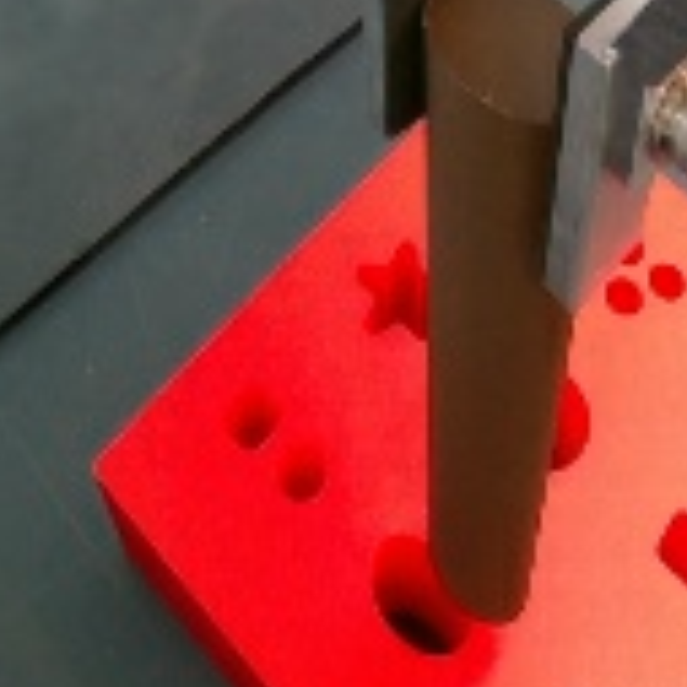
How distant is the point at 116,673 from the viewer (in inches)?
12.60

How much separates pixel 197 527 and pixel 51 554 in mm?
84

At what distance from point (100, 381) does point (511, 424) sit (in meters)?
0.24

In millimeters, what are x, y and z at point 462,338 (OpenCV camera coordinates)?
(24, -1, 169)

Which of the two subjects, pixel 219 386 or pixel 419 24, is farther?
pixel 219 386

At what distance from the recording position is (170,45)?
0.41m

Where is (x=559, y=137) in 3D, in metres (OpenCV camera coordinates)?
(0.034, -0.024, 0.129)

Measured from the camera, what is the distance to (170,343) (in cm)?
38.4

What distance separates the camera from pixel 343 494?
0.29m

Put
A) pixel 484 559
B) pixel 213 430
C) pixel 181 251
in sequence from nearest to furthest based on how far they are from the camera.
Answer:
1. pixel 484 559
2. pixel 213 430
3. pixel 181 251

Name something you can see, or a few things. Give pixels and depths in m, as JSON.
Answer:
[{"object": "peg", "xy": [489, 343], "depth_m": 0.166}]

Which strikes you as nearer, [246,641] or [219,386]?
[246,641]

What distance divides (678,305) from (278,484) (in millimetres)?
164

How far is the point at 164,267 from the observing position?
404 millimetres

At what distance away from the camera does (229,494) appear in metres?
0.29

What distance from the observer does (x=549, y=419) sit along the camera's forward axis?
0.19m

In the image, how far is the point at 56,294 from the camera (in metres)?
0.40

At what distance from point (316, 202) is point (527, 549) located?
0.23m
